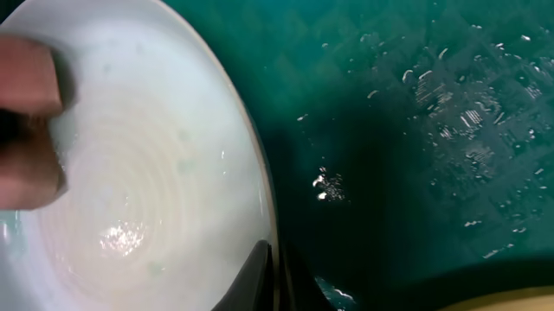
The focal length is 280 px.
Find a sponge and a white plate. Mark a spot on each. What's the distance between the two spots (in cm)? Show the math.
Sponge: at (29, 92), depth: about 12.5 cm
White plate: at (137, 245), depth: about 12.4 cm
Gap across the image: about 8.4 cm
Depth gap = 12.5 - 12.4 = 0.1 cm
Distance = sqrt(gap across the image^2 + depth gap^2) = sqrt(8.4^2 + 0.1^2) = 8.4 cm
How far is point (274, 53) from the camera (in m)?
0.106
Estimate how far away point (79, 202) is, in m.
0.133
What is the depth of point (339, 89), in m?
0.098
